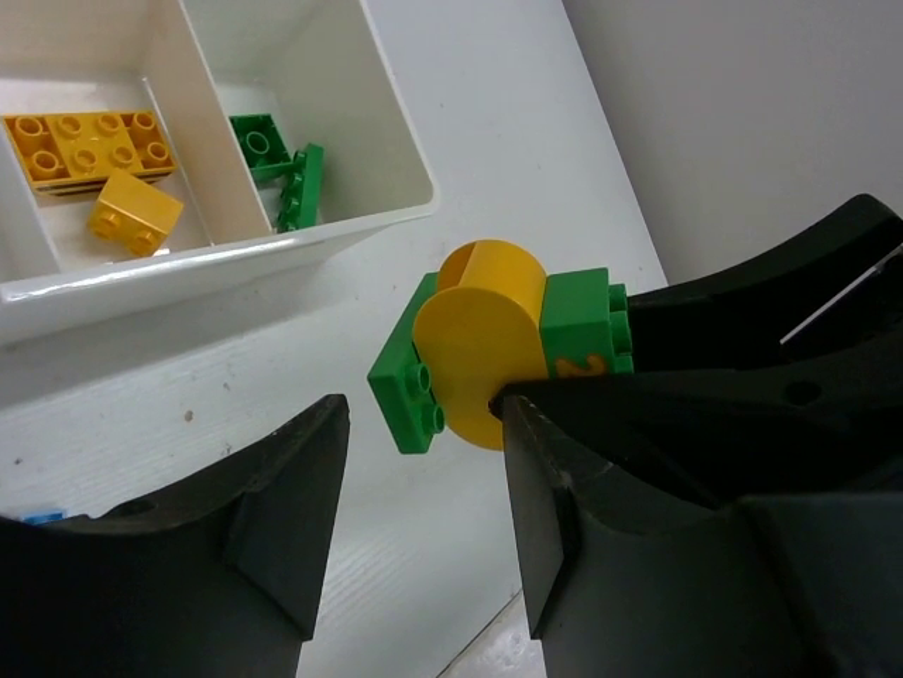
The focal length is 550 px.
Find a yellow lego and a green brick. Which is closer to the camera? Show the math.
Yellow lego: at (136, 215), depth: about 24.4 cm
Green brick: at (400, 377), depth: about 15.7 cm
Depths: 15.7 < 24.4
Closer: green brick
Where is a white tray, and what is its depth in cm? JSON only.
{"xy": [302, 62], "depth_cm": 32.0}
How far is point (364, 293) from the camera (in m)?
0.365
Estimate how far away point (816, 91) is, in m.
0.551
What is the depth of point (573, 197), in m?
0.564
